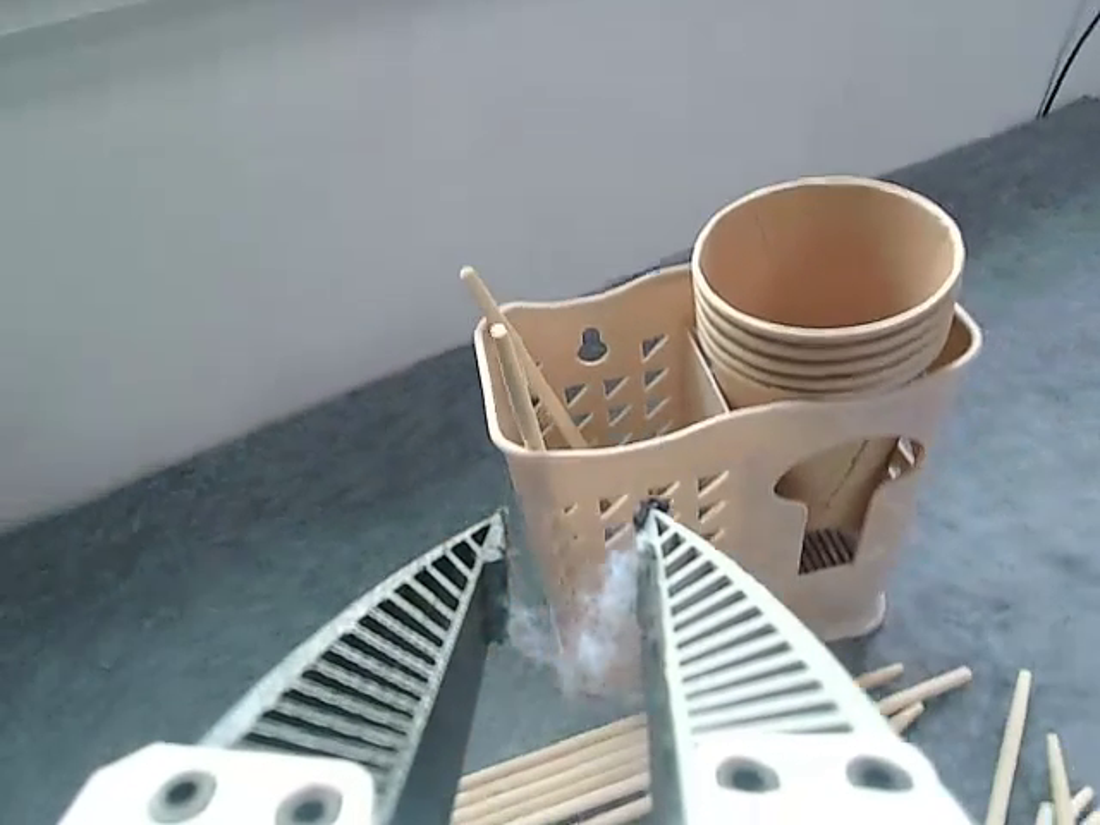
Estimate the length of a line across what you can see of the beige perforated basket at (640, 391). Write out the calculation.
True size ≈ 12.9 cm
Opposite edges: (507, 459), (929, 448)
Apparent size = sqrt((929 - 507)^2 + (459 - 448)^2) = 422 px
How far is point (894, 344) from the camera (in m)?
0.20
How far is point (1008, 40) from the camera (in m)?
0.54
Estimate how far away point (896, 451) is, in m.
0.25
